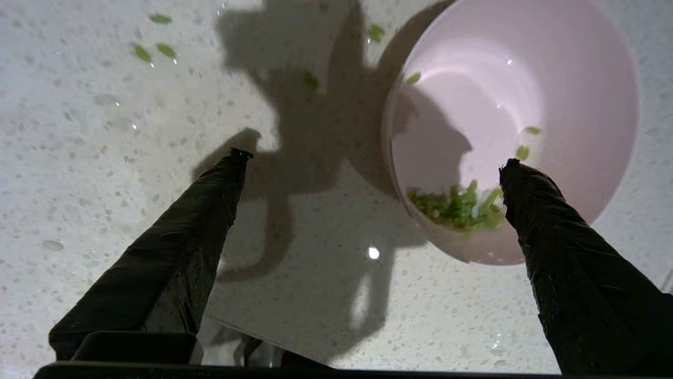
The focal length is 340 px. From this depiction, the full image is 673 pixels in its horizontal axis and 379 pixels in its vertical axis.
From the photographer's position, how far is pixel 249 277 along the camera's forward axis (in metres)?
0.19

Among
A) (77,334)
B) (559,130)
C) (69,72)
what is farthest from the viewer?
(559,130)

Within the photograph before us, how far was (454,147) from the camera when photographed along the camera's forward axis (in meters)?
0.21

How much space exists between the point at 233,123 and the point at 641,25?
27.0 cm

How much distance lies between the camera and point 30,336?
0.561ft

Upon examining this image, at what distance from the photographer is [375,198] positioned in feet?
0.67

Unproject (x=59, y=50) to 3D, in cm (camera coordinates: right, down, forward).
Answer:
(-12.4, -6.4, 15.3)

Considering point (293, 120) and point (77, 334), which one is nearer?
point (77, 334)

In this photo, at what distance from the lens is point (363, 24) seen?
0.598 ft

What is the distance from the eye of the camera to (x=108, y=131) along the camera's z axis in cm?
16.4

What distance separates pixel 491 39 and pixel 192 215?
18.0 centimetres

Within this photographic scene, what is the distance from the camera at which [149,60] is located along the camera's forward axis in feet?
0.53

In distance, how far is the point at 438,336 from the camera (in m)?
0.23

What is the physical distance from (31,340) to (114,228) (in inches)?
2.72

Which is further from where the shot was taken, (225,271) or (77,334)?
(225,271)

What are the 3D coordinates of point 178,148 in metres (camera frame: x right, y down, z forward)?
(-0.080, -0.023, 0.173)

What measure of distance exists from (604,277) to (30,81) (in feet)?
0.72

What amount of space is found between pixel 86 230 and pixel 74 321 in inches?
5.01

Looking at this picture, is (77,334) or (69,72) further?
(69,72)

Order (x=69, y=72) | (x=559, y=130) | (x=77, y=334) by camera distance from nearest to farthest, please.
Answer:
1. (x=77, y=334)
2. (x=69, y=72)
3. (x=559, y=130)

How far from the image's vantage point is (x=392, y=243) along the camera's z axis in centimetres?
21.2

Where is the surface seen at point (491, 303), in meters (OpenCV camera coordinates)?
(0.107, 0.075, 0.238)

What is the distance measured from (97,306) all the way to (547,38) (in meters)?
0.23
